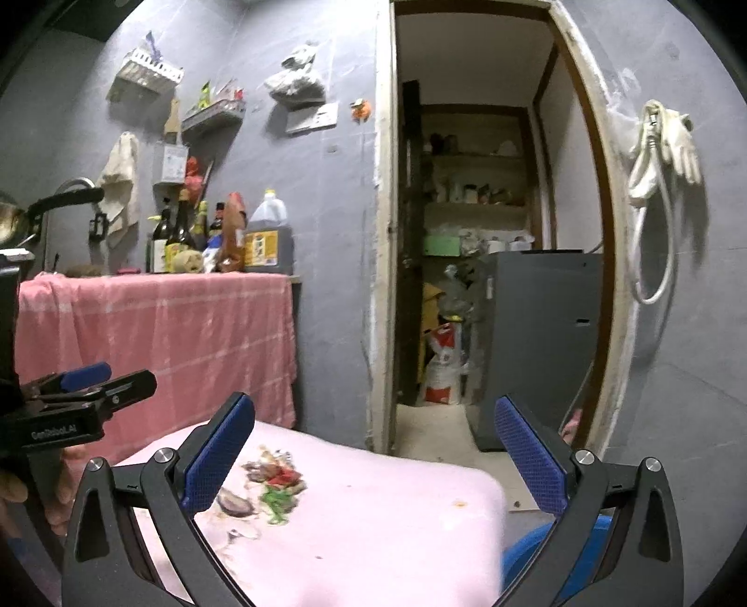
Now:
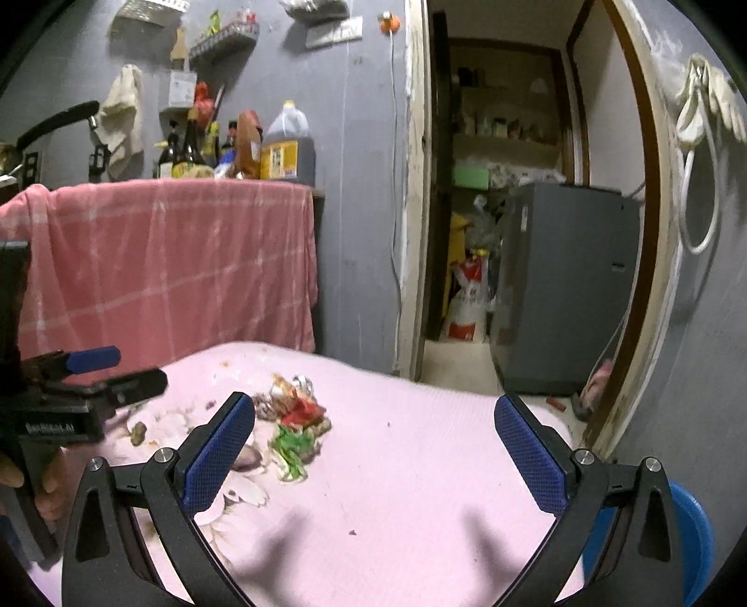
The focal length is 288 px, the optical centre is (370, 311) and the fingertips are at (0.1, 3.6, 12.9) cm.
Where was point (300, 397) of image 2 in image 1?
[282, 466]
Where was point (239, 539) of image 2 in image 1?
[240, 560]
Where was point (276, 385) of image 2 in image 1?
[263, 457]
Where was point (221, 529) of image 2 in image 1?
[227, 553]
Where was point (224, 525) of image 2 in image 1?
[229, 551]
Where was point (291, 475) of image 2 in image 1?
[276, 520]
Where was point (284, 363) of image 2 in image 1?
[268, 436]
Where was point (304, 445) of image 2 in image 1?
[285, 499]
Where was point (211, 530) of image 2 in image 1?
[220, 554]
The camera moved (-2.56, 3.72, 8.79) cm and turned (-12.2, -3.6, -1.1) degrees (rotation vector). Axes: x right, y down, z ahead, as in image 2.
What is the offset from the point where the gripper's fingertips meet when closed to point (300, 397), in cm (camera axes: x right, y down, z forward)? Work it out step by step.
In image 1: (282, 466)
Lens distortion: too large to triangulate
Estimated depth ≈ 23.7 cm
Right of the camera ≈ -6.0 cm
Down from the camera ≈ 7.5 cm
Offset = (right, down, depth) - fingertips = (-6.0, 7.5, 23.7) - (0.1, 3.6, 12.9) = (-6.1, 3.9, 10.8) cm
Between the fingers? no
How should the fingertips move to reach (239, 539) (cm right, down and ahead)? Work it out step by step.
In image 1: (240, 560)
Lens distortion: too large to triangulate
Estimated depth ≈ 11.6 cm
Right of the camera ≈ -7.7 cm
Down from the camera ≈ 13.5 cm
Offset = (right, down, depth) - fingertips = (-7.7, 13.5, 11.6) - (0.1, 3.6, 12.9) = (-7.8, 9.9, -1.3) cm
Between the fingers? no
